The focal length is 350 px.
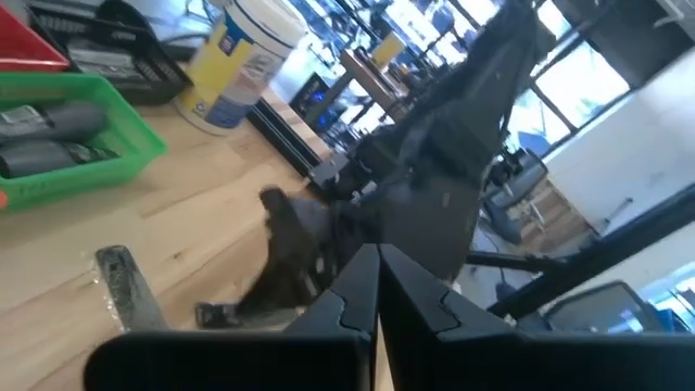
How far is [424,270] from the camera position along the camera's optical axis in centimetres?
8.4

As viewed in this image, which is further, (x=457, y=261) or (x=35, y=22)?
(x=35, y=22)

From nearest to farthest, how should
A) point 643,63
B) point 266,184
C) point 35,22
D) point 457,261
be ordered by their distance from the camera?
point 457,261 < point 35,22 < point 266,184 < point 643,63

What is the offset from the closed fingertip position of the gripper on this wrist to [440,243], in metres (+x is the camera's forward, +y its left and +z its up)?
(0.143, -0.055, -0.013)

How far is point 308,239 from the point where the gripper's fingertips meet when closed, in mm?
160

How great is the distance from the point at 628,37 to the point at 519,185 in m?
2.003

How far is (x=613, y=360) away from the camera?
0.035 metres

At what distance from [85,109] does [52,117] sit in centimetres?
3.2

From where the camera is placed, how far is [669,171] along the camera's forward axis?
3620 mm

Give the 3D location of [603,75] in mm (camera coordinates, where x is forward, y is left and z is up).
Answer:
(3699, -2693, 1311)

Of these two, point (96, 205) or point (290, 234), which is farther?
point (96, 205)

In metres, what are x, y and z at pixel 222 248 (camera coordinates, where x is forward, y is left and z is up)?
(0.413, 0.150, -0.058)

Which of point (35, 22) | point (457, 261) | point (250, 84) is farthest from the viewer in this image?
point (250, 84)

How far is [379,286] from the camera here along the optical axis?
83mm

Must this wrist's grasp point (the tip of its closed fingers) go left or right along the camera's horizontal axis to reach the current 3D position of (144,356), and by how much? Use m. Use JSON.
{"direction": "left", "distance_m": 0.030}

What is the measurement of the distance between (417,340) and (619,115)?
4.702 metres

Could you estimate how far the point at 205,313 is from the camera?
0.345 metres

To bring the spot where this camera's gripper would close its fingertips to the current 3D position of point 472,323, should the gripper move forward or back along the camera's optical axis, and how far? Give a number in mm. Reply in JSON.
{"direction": "back", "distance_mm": 49}

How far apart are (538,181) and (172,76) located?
333.9 centimetres

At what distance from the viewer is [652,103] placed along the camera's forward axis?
3560mm

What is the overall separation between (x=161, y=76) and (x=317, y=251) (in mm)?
411

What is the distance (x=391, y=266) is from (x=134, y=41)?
57.4 centimetres

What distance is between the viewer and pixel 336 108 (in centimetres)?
277.1

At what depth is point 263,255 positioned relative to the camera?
451 millimetres

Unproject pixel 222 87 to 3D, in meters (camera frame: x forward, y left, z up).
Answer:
(0.494, 0.180, 0.157)

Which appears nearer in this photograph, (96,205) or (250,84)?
(96,205)

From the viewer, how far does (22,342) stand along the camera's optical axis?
0.240m
